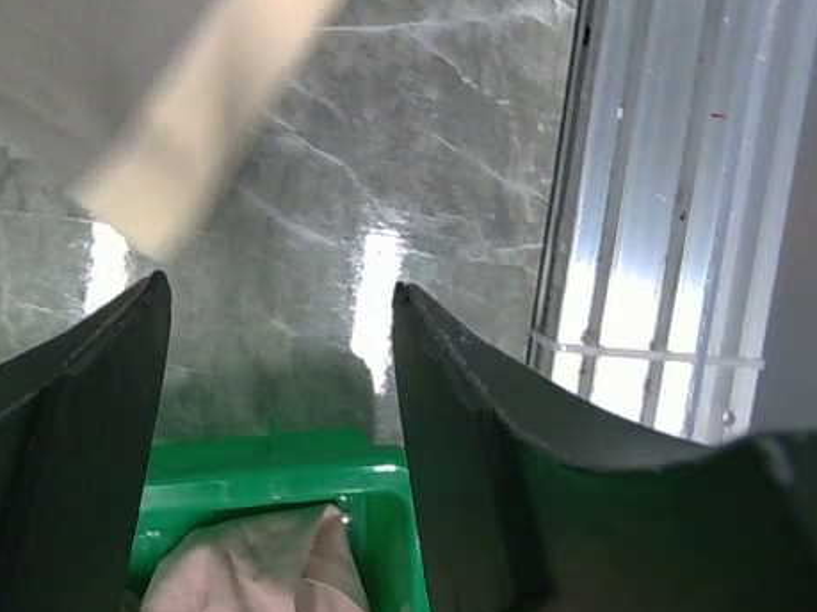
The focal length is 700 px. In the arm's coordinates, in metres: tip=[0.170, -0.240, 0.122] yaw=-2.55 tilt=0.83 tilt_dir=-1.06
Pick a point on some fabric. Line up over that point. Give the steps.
Fabric: at (271, 573)
Where the gripper would land: (267, 243)
Offset right in the picture ≈ 0.001 m
Offset up in the picture ≈ -0.111 m
Picture right, in the arm's axes = (cos(yaw), sin(yaw)) = (cos(-2.55), sin(-2.55)) = (-0.830, -0.558)
Picture up, in the arm's axes = (-sin(yaw), cos(yaw)) = (0.558, -0.830)
Move = offset right · picture right + offset up · picture up = 0.001 · (-0.830, -0.558) + (-0.111) · (0.558, -0.830) = (-0.063, 0.092) m
New position = tip + move = (0.170, -0.240) + (-0.063, 0.092) = (0.107, -0.148) m
Length of the move = √((-0.063)² + 0.092²) = 0.112 m
Lined up before moving (within 0.02 m)? 0.112 ≥ 0.02, so no
